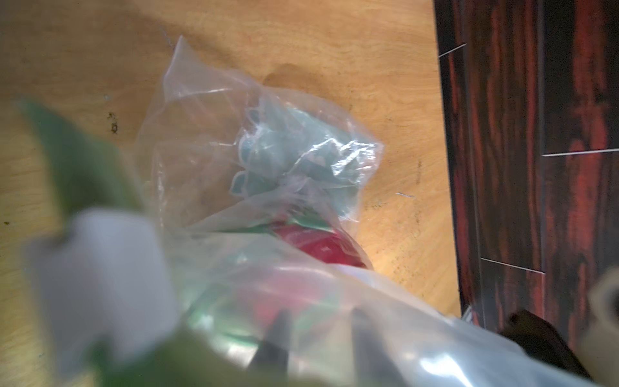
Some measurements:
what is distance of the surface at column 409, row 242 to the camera ~40.9 centimetres.
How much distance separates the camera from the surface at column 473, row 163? ~48.8 centimetres.
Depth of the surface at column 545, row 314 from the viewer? ~46.3 centimetres.
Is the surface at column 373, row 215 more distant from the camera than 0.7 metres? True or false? False.
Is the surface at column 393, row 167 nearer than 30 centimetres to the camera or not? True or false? False.
